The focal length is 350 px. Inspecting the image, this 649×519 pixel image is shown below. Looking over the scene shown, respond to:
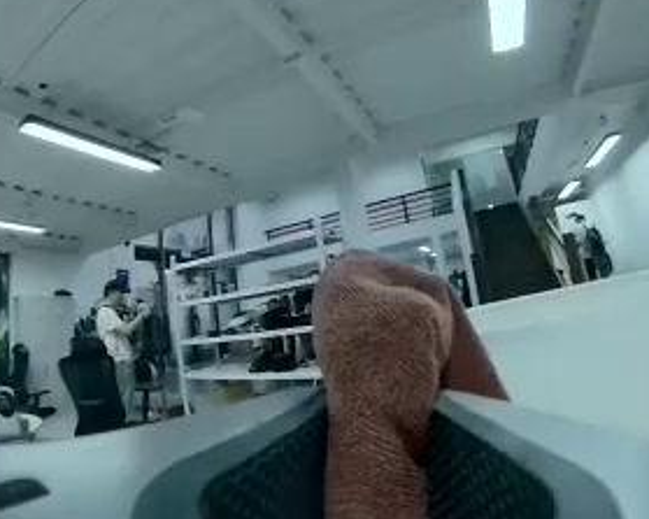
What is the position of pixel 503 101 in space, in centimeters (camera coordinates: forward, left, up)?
(289.3, -170.9, 152.4)

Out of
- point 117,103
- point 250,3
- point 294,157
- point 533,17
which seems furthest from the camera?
point 294,157

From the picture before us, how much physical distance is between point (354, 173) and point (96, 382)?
9.826 ft

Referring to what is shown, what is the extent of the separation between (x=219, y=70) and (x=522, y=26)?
205.5cm

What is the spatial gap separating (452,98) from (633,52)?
1793mm

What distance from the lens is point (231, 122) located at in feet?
10.11

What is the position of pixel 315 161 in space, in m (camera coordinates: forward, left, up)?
(3.786, 0.117, 1.073)

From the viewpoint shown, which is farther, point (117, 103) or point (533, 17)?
point (117, 103)

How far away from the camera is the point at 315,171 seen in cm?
378.0

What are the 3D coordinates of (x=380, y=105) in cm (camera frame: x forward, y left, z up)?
(303.5, -49.6, 142.7)

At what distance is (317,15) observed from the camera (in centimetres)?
190.2

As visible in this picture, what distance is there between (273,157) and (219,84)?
1.40 metres

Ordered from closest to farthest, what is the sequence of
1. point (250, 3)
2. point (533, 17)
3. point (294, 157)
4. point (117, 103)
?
1. point (250, 3)
2. point (533, 17)
3. point (117, 103)
4. point (294, 157)

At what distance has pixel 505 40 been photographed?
5.263 feet

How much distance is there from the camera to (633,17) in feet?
5.53

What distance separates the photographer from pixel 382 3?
182.2 centimetres

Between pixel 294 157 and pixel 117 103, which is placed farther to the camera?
pixel 294 157

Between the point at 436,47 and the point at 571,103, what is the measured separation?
5.286 ft

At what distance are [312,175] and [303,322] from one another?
5.184 ft

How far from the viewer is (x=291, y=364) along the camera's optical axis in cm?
349.0

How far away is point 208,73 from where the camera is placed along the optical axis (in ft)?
7.75

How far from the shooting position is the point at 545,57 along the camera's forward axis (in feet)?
7.58

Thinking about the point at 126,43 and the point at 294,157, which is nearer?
the point at 126,43
